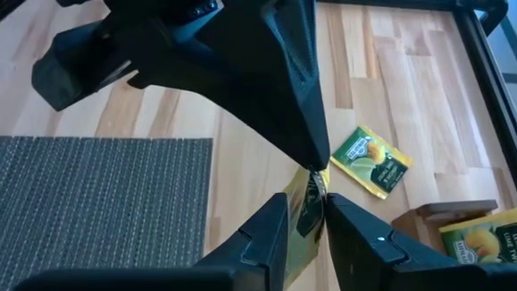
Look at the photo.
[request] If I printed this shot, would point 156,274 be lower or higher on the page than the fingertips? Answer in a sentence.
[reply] In the shot, point 156,274 appears lower than the fingertips.
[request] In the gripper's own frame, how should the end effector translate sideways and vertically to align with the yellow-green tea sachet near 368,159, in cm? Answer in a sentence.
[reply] In the gripper's frame, pointing the fingers straight at the yellow-green tea sachet near 368,159 calls for a shift of 8.6 cm to the right and 6.2 cm down.
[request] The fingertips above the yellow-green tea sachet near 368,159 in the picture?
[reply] No.
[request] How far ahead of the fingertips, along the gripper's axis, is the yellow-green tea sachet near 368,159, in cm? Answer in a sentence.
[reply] Along the gripper's pointing direction, the yellow-green tea sachet near 368,159 lies ahead of the fingertips by 22.0 cm.
